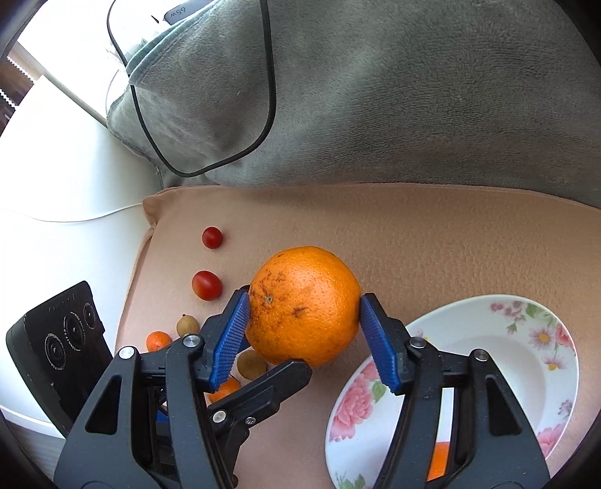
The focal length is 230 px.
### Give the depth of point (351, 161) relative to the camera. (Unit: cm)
15 cm.

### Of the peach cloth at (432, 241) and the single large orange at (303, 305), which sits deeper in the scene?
The peach cloth.

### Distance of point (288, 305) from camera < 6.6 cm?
Nope.

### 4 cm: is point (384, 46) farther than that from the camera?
Yep.

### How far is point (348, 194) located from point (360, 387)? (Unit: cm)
16 cm.

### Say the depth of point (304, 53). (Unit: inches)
4 in.

